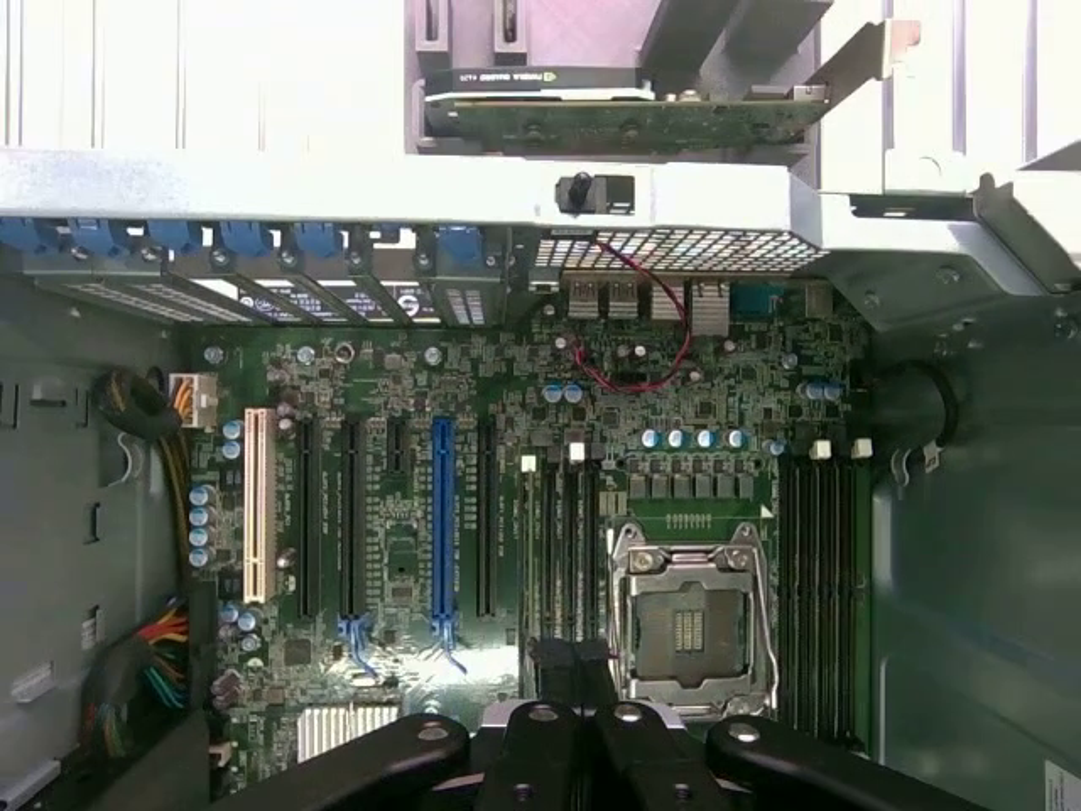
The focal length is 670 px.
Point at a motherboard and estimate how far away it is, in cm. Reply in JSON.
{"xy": [423, 502], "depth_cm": 31.2}
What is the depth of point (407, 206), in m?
0.164
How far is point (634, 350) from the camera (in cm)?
31.7
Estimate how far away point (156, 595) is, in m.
0.288
